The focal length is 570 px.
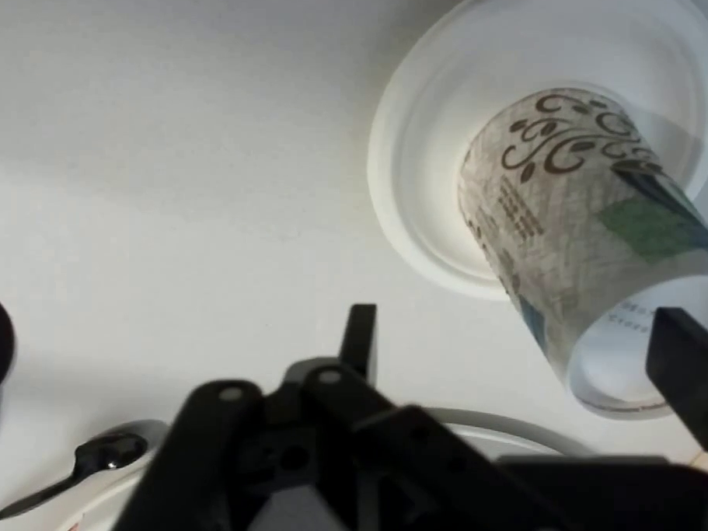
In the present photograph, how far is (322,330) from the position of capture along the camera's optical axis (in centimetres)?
30.1

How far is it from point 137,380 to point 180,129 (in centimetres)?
15.2

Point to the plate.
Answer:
(418, 214)

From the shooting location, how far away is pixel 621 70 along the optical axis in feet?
0.720

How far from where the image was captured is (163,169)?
0.240 meters

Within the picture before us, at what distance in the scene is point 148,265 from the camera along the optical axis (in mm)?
269

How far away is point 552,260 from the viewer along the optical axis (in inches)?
6.58

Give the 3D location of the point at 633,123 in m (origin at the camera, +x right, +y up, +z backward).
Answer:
(0.110, 0.056, -0.217)

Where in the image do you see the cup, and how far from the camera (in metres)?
(566, 198), 0.175 metres

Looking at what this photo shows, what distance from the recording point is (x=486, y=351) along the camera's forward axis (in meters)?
0.321

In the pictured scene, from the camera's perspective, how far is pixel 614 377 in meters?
0.162

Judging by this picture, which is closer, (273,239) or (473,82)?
(473,82)

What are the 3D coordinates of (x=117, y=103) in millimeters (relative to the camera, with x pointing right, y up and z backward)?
(-87, 60, -221)

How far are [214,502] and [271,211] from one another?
179 millimetres

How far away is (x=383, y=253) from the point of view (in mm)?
272

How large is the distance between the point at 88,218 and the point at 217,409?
17.5 centimetres

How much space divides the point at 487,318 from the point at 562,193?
137 mm

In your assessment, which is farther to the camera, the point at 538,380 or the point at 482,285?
the point at 538,380

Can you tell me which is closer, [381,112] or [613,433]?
[381,112]
